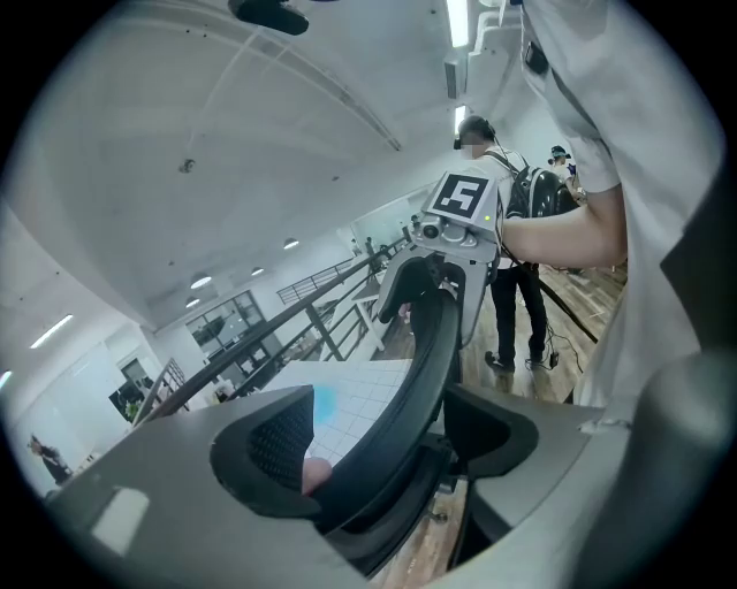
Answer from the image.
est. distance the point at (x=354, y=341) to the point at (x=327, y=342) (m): 0.51
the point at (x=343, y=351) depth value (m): 1.90
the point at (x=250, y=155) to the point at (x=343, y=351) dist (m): 3.25
